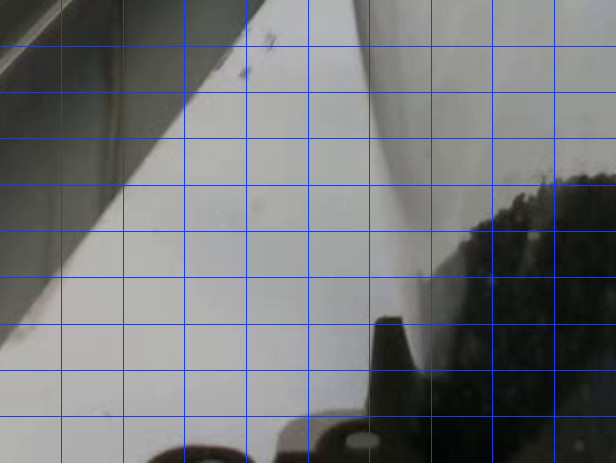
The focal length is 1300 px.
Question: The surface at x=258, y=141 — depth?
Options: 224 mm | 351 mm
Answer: 351 mm

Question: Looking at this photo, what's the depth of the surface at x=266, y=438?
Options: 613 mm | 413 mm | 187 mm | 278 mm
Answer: 278 mm

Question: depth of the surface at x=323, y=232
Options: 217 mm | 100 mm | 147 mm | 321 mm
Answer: 321 mm

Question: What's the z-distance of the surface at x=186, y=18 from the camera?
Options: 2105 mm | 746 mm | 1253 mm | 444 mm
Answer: 746 mm

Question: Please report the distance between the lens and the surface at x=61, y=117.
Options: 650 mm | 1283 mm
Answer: 650 mm

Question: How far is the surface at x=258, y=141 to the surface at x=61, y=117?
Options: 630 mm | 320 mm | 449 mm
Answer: 320 mm

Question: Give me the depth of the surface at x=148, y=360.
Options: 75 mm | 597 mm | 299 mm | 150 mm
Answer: 299 mm

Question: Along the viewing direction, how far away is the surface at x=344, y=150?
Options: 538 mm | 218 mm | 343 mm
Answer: 343 mm

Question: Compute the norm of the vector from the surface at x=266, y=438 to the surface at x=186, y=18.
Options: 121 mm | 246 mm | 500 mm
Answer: 500 mm

